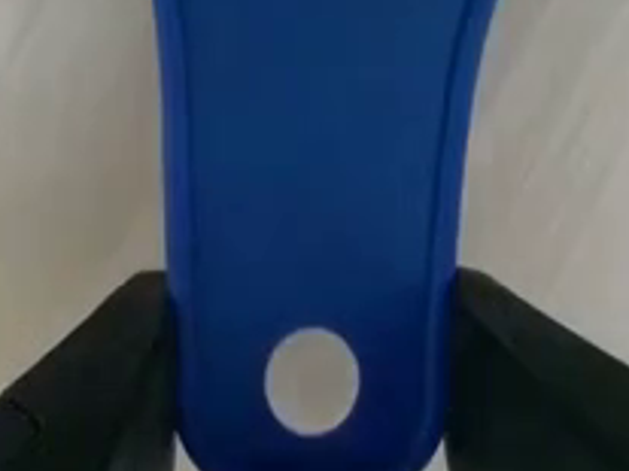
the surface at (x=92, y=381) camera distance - 7.7 cm.
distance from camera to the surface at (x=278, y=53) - 9.0 cm.
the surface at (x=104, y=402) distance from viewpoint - 7.4 cm.
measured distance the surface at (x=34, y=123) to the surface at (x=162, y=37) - 3.8 cm.
